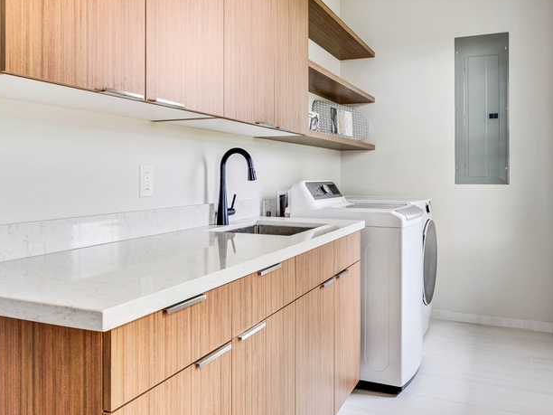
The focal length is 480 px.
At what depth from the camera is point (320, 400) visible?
1.95 m

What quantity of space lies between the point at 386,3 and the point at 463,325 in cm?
262

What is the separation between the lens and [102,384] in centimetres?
87

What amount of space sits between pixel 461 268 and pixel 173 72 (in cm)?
305

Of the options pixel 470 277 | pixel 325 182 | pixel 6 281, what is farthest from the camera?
pixel 470 277

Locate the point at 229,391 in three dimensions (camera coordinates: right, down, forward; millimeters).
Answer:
(-125, 484, 1276)

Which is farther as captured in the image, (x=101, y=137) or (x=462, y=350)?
(x=462, y=350)

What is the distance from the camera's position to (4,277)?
1073 mm

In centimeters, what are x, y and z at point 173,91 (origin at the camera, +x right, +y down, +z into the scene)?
(-31, -34, 143)

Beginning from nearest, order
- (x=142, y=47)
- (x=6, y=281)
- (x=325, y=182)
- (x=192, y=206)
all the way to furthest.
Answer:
(x=6, y=281) → (x=142, y=47) → (x=192, y=206) → (x=325, y=182)

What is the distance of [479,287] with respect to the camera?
3.73 m

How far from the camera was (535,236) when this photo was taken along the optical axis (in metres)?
3.55

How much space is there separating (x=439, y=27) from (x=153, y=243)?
10.2ft

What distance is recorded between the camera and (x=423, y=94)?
3834 mm

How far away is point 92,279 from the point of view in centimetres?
105

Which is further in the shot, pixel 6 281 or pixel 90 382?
pixel 6 281

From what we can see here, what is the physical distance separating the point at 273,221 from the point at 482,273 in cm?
209

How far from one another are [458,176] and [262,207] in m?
1.79

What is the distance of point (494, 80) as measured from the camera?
3.62 meters

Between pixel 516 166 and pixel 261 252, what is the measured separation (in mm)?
2804

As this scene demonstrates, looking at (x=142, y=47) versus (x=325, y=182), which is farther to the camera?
(x=325, y=182)

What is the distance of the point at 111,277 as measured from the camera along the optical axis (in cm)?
109

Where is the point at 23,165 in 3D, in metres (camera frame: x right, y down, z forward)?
(-0.71, -0.12, 1.34)
